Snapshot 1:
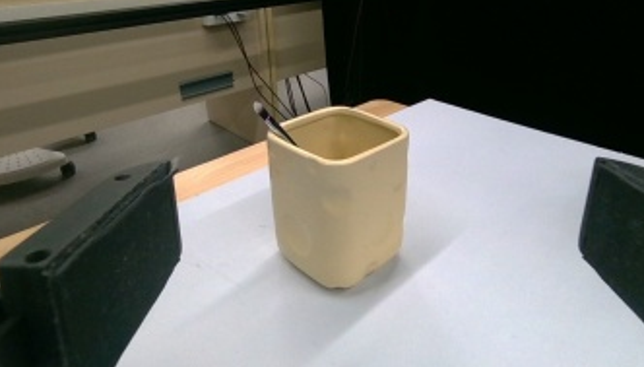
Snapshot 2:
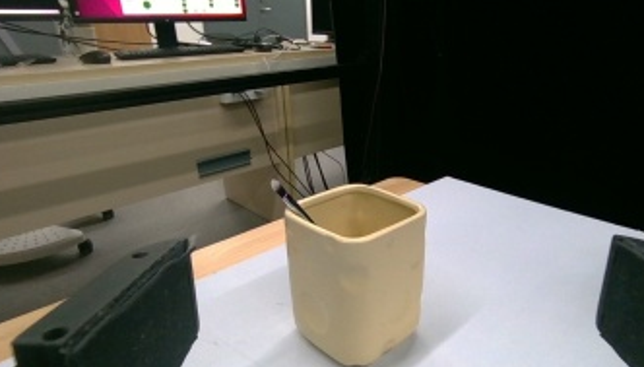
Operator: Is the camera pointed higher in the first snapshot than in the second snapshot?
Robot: no
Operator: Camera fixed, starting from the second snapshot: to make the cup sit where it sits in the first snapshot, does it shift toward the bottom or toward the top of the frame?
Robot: toward the top
